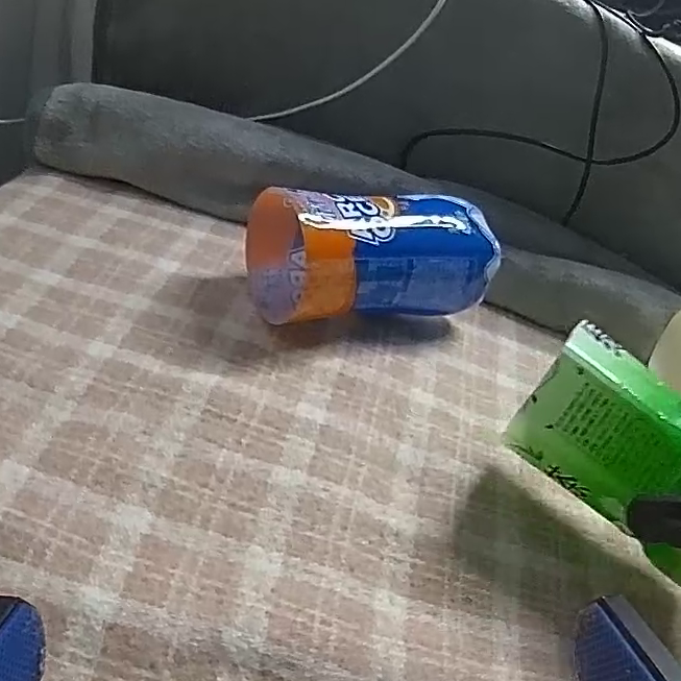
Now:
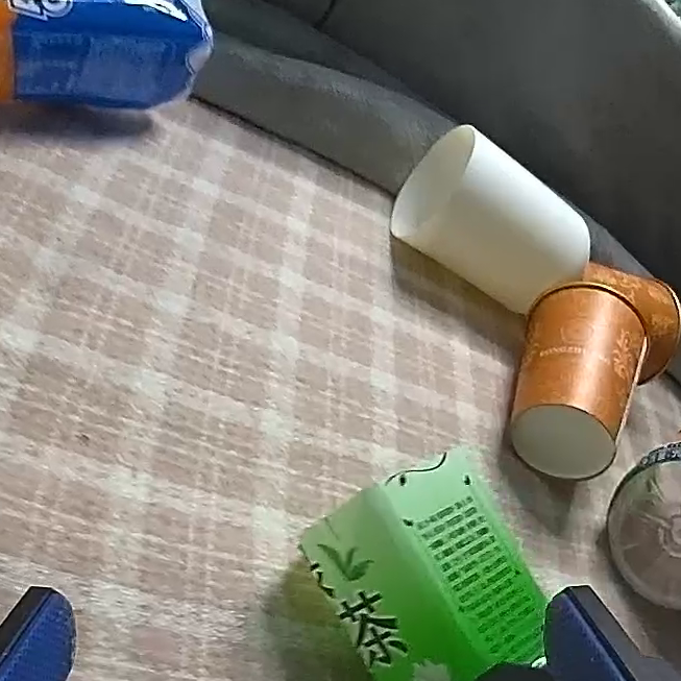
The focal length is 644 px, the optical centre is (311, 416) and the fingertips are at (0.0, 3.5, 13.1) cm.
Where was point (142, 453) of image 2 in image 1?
[510, 608]
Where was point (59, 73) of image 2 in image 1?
[389, 291]
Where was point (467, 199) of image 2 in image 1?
out of view
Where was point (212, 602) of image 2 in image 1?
out of view
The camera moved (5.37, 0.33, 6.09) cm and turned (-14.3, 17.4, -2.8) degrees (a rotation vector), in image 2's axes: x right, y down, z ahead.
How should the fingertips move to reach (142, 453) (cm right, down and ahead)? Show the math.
In image 1: (510, 608)
Lens distortion: too large to triangulate
Depth ≈ 19.7 cm
Right of the camera = (x - centre x) · depth / focal length = (142 - 311) · 19.7 / 644 = -5.2 cm
Down from the camera = (y - centre y) · depth / focal length = (453 - 416) · 19.7 / 644 = 1.1 cm
Offset = (right, down, depth) - fingertips = (-5.2, 1.1, 19.7) - (0.0, 3.5, 13.1) = (-5.2, -2.4, 6.6) cm
Between the fingers? no
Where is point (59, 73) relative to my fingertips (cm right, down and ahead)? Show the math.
In image 1: (389, 291)
Lens distortion: too large to triangulate
Depth ≈ 21.5 cm
Right of the camera ≈ -10.0 cm
Down from the camera ≈ -13.6 cm
Offset = (right, down, depth) - fingertips = (-10.0, -13.6, 21.5) - (0.0, 3.5, 13.1) = (-10.0, -17.1, 8.4) cm
Between the fingers? no
